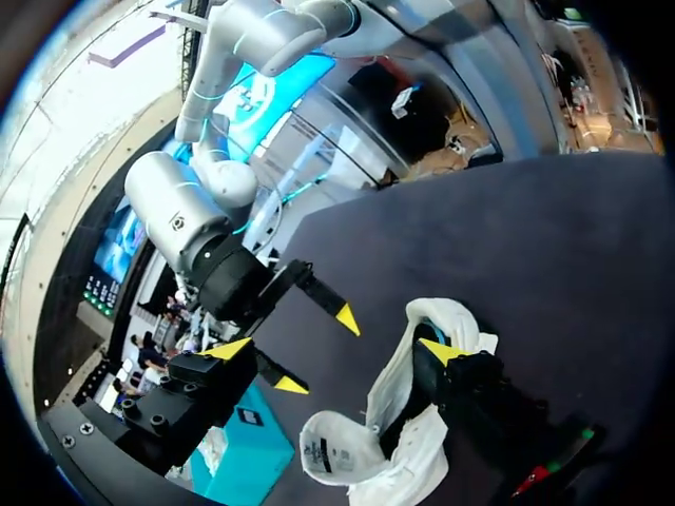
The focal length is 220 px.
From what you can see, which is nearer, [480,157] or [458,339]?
[458,339]

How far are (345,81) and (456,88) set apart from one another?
1306 millimetres

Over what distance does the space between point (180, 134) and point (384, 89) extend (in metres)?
1.896

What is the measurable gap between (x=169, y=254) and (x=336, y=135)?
8.772 ft

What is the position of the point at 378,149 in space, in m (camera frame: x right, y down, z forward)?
(0.374, -0.964, 1.787)

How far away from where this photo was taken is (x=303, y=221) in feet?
3.271

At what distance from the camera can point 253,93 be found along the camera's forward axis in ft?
3.786

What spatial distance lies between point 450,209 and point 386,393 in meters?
0.330

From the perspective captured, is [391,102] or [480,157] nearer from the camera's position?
[480,157]

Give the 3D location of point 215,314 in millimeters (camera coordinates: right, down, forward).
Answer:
(-99, 47, 162)

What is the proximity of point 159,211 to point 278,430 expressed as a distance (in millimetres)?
460

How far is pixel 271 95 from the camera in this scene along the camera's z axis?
1.198m

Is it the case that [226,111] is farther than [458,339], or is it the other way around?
[226,111]

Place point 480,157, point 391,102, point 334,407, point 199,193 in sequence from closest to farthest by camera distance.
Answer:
point 199,193, point 334,407, point 480,157, point 391,102

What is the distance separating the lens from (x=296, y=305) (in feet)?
2.040

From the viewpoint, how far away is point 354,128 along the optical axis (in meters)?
1.675

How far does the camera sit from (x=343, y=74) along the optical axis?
1.343 m

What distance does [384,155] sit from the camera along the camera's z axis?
5.987 feet

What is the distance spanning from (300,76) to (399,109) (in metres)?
0.894

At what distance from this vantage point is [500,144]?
1.759 ft

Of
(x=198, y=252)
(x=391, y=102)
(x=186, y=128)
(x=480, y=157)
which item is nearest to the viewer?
(x=198, y=252)

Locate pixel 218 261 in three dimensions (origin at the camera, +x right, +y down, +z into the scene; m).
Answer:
(-0.095, 0.003, 0.165)

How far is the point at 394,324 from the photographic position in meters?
0.338
